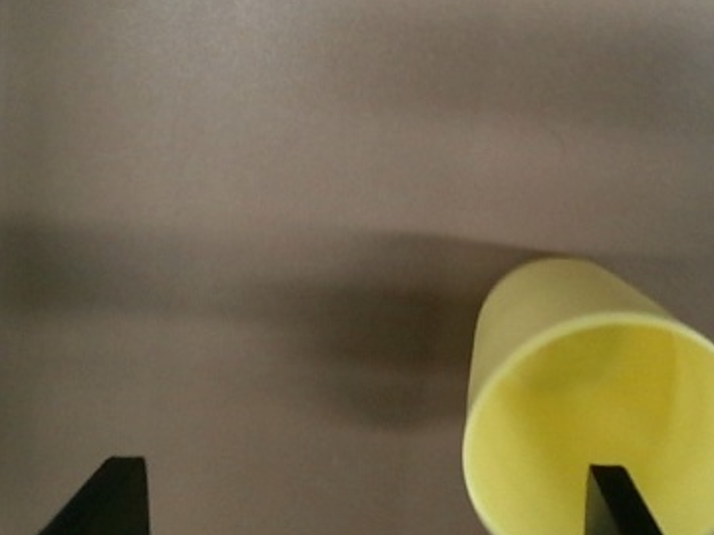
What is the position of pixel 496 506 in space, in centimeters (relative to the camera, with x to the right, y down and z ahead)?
(3.8, 6.5, 21.0)

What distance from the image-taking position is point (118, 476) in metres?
0.146

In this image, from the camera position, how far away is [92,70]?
0.253m

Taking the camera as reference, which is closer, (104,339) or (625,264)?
(625,264)

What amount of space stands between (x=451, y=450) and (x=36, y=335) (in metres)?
0.155

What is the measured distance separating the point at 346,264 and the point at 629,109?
0.109 meters

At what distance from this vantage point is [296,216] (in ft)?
0.868

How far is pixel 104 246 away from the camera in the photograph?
272mm

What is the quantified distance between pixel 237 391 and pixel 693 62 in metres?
0.195

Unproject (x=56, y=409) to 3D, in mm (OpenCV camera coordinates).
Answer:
(-109, 51, 292)

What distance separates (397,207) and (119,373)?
0.386ft

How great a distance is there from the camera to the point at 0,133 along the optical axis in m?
0.261

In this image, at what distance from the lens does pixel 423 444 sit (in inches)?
11.36

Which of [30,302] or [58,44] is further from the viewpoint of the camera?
[30,302]

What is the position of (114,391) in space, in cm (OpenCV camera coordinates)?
(-8.7, 4.4, 28.9)

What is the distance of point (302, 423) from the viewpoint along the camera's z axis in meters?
0.288

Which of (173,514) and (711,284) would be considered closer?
(711,284)

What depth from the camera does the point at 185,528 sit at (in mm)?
305

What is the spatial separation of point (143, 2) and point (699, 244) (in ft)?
0.665

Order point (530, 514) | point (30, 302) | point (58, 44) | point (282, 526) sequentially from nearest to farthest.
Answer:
1. point (530, 514)
2. point (58, 44)
3. point (30, 302)
4. point (282, 526)

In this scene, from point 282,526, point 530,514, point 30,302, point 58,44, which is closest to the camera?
point 530,514

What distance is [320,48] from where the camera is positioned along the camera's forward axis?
9.71 inches

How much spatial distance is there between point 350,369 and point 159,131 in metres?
0.106
